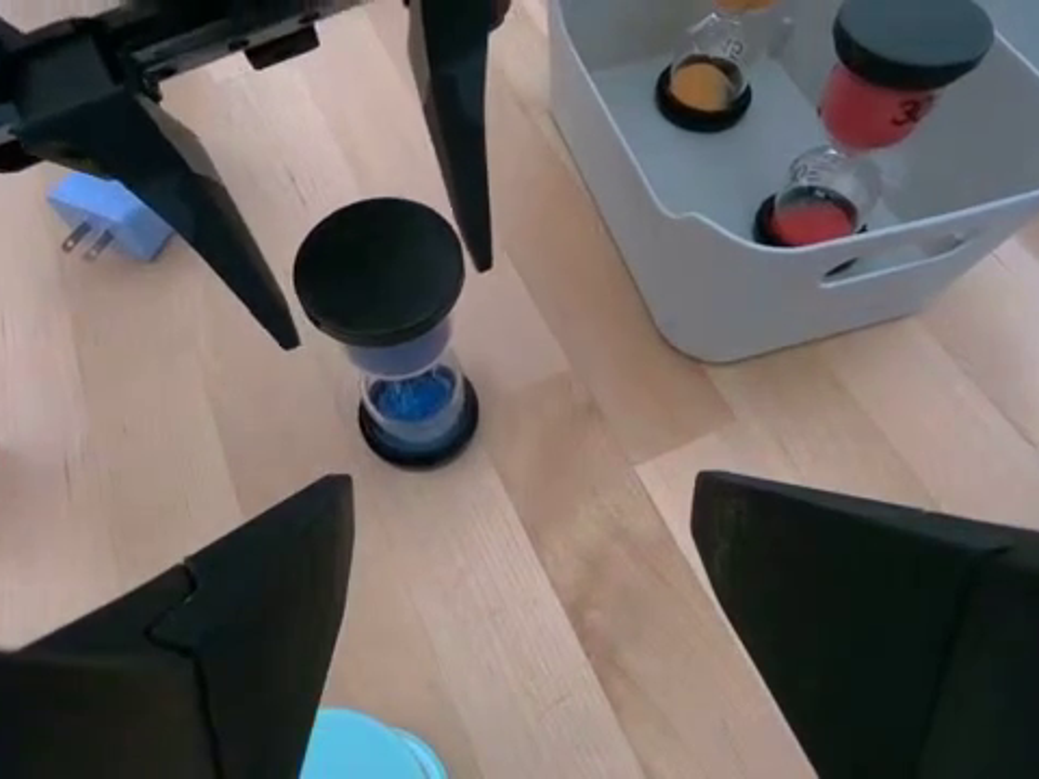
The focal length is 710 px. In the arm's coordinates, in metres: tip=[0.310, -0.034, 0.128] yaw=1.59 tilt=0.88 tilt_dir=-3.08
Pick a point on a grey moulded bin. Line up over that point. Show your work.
Grey moulded bin: pixel (732, 282)
Where the gripper would land: (524, 659)
Gap right in the image ~ 0.072 m
Gap up in the image ~ 0.109 m
Image right, in the arm's axes = (cos(yaw), sin(yaw)) = (cos(1.59), sin(1.59)) = (-0.019, 1.000)
Image up, in the arm's axes = (-sin(yaw), cos(yaw)) = (-1.000, -0.019)
Move = gap right * image right + gap up * image up = 0.072 * (-0.019, 1.000) + 0.109 * (-1.000, -0.019) = (-0.110, 0.070) m
Goal = tip + move = (0.310, -0.034) + (-0.110, 0.070) = (0.200, 0.036) m
Length of the move = sqrt((-0.110)**2 + 0.070**2) = 0.130 m
Lined up to begin with (within 0.02 m)? 0.130 >= 0.02, so no
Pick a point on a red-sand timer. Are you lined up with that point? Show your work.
Red-sand timer: pixel (873, 109)
Where the gripper would land: (524, 659)
Gap right in the image ~ 0.123 m
Gap up in the image ~ 0.164 m
Image right, in the arm's axes = (cos(yaw), sin(yaw)) = (cos(1.59), sin(1.59)) = (-0.019, 1.000)
Image up, in the arm's axes = (-sin(yaw), cos(yaw)) = (-1.000, -0.019)
Move = gap right * image right + gap up * image up = 0.123 * (-0.019, 1.000) + 0.164 * (-1.000, -0.019) = (-0.166, 0.120) m
Goal = tip + move = (0.310, -0.034) + (-0.166, 0.120) = (0.144, 0.086) m
Length of the move = sqrt((-0.166)**2 + 0.120**2) = 0.205 m
Lined up (within 0.02 m)? 0.205 >= 0.02, so no
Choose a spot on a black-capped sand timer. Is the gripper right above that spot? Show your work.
Black-capped sand timer: pixel (390, 358)
Where the gripper would land: (524, 659)
Gap right in the image ~ -0.035 m
Gap up in the image ~ 0.064 m
Image right, in the arm's axes = (cos(yaw), sin(yaw)) = (cos(1.59), sin(1.59)) = (-0.019, 1.000)
Image up, in the arm's axes = (-sin(yaw), cos(yaw)) = (-1.000, -0.019)
Move = gap right * image right + gap up * image up = -0.035 * (-0.019, 1.000) + 0.064 * (-1.000, -0.019) = (-0.063, -0.036) m
Goal = tip + move = (0.310, -0.034) + (-0.063, -0.036) = (0.247, -0.070) m
Length of the move = sqrt((-0.063)**2 + (-0.036)**2) = 0.073 m
Lined up (within 0.02 m)? 0.073 >= 0.02, so no
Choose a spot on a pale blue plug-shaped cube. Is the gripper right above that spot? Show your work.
Pale blue plug-shaped cube: pixel (102, 217)
Where the gripper would land: (524, 659)
Gap right in the image ~ -0.173 m
Gap up in the image ~ 0.172 m
Image right, in the arm's axes = (cos(yaw), sin(yaw)) = (cos(1.59), sin(1.59)) = (-0.019, 1.000)
Image up, in the arm's axes = (-sin(yaw), cos(yaw)) = (-1.000, -0.019)
Move = gap right * image right + gap up * image up = -0.173 * (-0.019, 1.000) + 0.172 * (-1.000, -0.019) = (-0.169, -0.176) m
Goal = tip + move = (0.310, -0.034) + (-0.169, -0.176) = (0.141, -0.210) m
Length of the move = sqrt((-0.169)**2 + (-0.176)**2) = 0.244 m
Lined up (within 0.02 m)? 0.244 >= 0.02, so no
